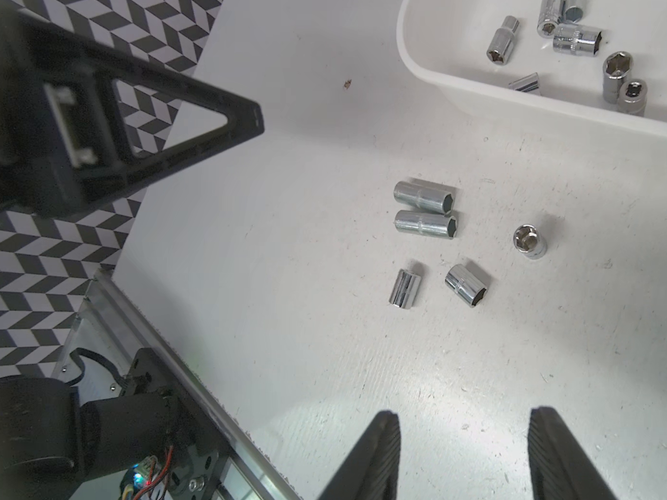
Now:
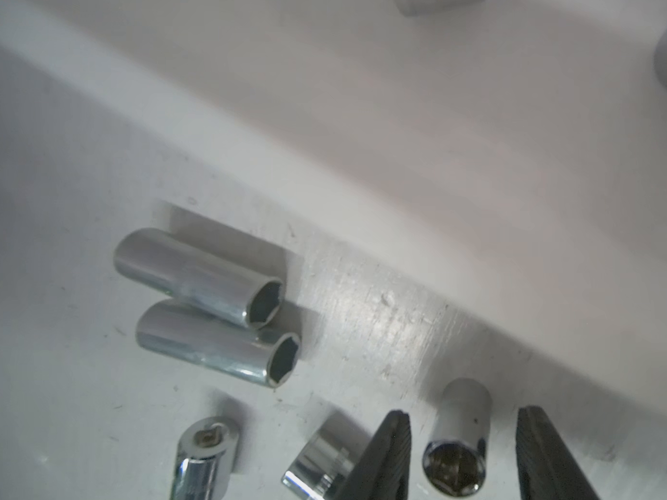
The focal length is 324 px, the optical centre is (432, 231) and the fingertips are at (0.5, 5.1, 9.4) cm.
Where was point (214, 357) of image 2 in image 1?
[426, 223]
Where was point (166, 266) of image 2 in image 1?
[412, 191]
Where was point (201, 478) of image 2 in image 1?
[410, 285]
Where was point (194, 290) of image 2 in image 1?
[422, 198]
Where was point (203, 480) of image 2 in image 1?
[411, 286]
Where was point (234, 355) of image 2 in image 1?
[433, 222]
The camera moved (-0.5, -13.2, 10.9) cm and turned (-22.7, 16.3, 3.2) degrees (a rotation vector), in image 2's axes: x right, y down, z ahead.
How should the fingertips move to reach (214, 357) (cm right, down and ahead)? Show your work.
Same point in image 1: (426, 223)
Lens distortion: small
With the camera's turn undone = (426, 223) rotated by (22.7, -16.3, -3.2) degrees = (319, 84)
Parallax in y = 84 - 357 = -273 px
Pixels from centre = 84 - 231 = -147 px
Depth = (focal length * move down - pixels from centre * move ahead) / parallax = (324 * (-13.2) - (-147) * 10.9) / (-273) = (-4276.8 - (-1602.3)) / (-273) = -2674.5 / (-273) = 9.8 cm
Right of the camera ≈ -6.7 cm
Down from the camera ≈ 3.6 cm
Offset = (right, down, depth) - fingertips = (-6.7, 3.6, 9.8) - (0.5, 5.1, 9.4) = (-7.2, -1.5, 0.4) cm
If I closed now, would that point be between the fingertips? no
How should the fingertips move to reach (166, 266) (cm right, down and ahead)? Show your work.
Same point in image 1: (412, 191)
Lens distortion: small
With the camera's turn undone = (412, 191) rotated by (22.7, -16.3, -3.2) degrees = (296, 41)
Parallax in y = 41 - 266 = -225 px
Pixels from centre = 41 - 231 = -190 px
Depth = (focal length * move down - pixels from centre * move ahead) / parallax = (324 * (-13.2) - (-190) * 10.9) / (-225) = (-4276.8 - (-2071)) / (-225) = -2205.8 / (-225) = 9.8 cm
Right of the camera = (x - centre x) * depth / focal length = (166 - 432) * 9.8 / 324 = -8.0 cm
Down from the camera = (y - centre y) * depth / focal length = (266 - 231) * 9.8 / 324 = 1.1 cm
Offset = (right, down, depth) - fingertips = (-8.0, 1.1, 9.8) - (0.5, 5.1, 9.4) = (-8.5, -4.0, 0.4) cm
If I closed now, would that point be between the fingertips? no
